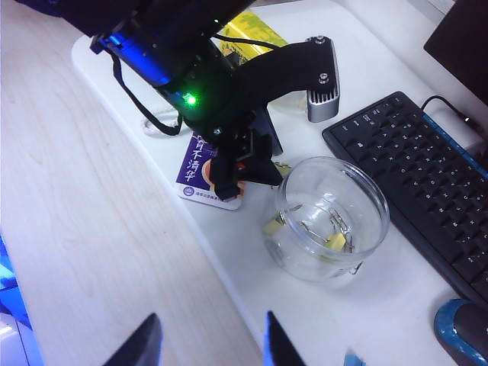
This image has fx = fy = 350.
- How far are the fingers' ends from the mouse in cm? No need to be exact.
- 30 cm
